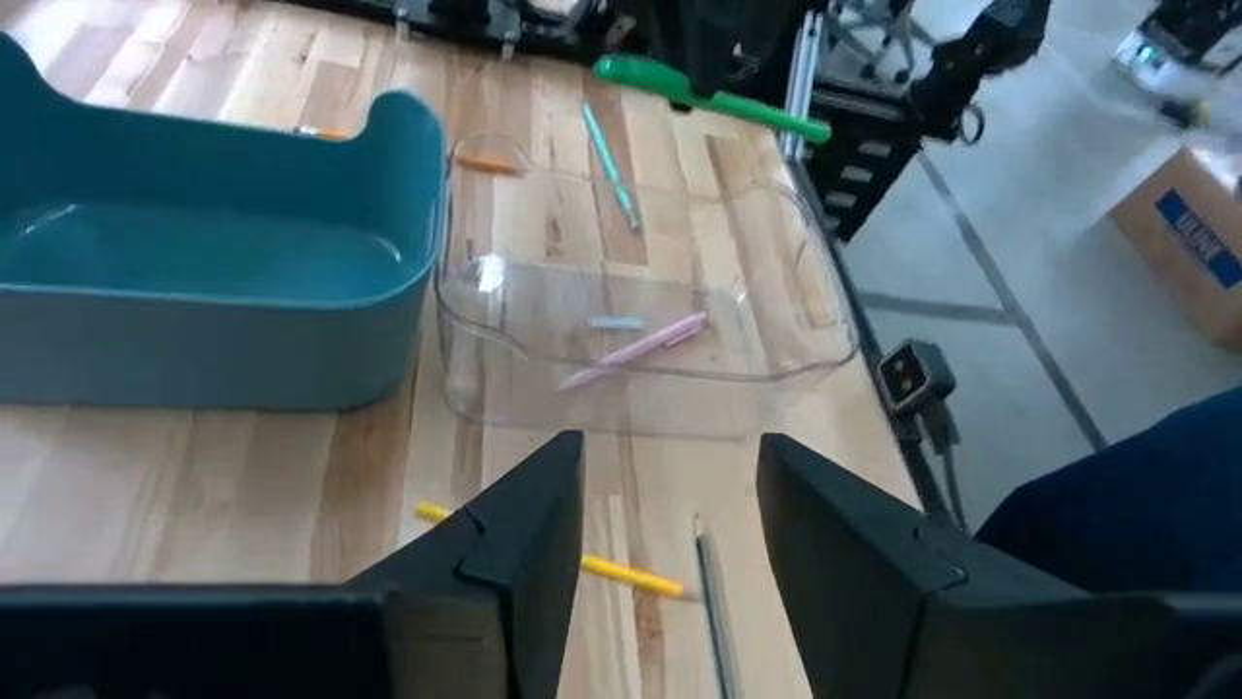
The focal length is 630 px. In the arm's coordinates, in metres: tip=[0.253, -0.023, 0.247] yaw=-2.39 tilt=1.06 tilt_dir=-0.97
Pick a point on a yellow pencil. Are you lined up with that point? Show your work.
Yellow pencil: at (606, 571)
Where the gripper would land if lowered straight down: below the picture
Error right in the picture ≈ 0.046 m
Error up in the picture ≈ 0.082 m
Picture right, in the arm's axes = (cos(yaw), sin(yaw)) = (cos(-2.39), sin(-2.39)) = (-0.731, -0.683)
Picture up, in the arm's axes = (-sin(yaw), cos(yaw)) = (0.683, -0.731)
Move = error right · picture right + error up · picture up = 0.046 · (-0.731, -0.683) + 0.082 · (0.683, -0.731) = (0.022, -0.091) m
Goal = tip + move = (0.253, -0.023) + (0.022, -0.091) = (0.275, -0.114) m
Length of the move = √(0.022² + (-0.091)²) = 0.094 m
Lined up (within 0.02 m)? 0.094 ≥ 0.02, so no
